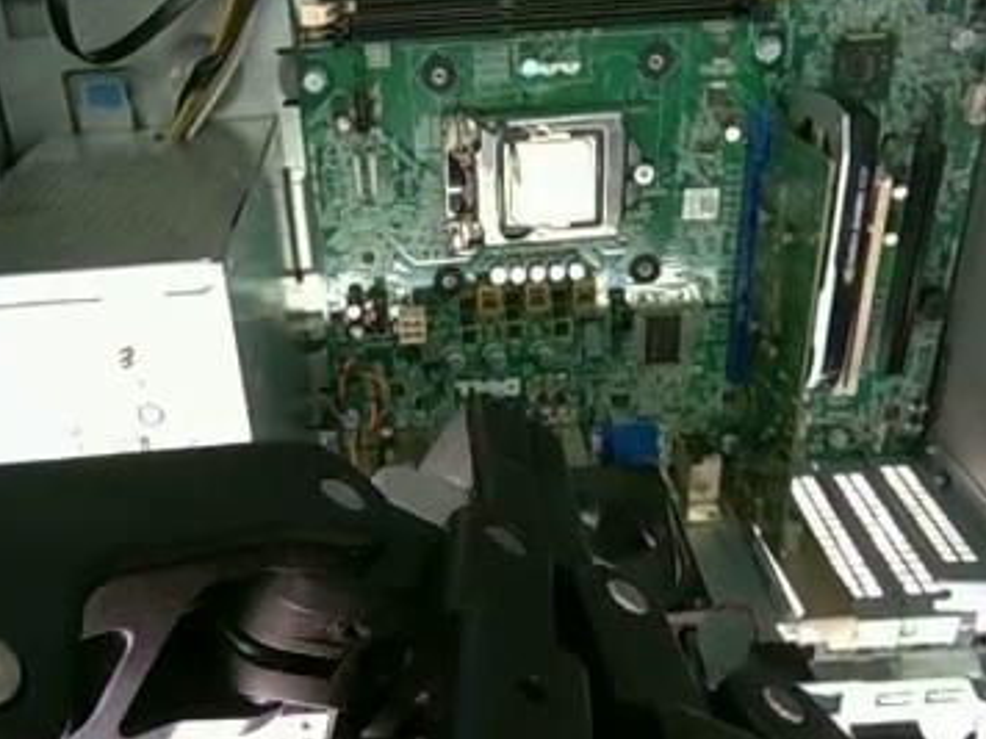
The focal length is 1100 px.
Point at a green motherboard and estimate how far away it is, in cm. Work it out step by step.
Position in the image: (641, 170)
Edges: (308, 202), (967, 202)
Size in the image = 967 - 308 = 659 px
Real size ≈ 24.4 cm
Depth = focal length · real size / size in the image = 1100 · 24.4 / 659 = 40.7 cm
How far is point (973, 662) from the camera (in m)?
0.349
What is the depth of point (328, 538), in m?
0.108
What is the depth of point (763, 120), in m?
0.379
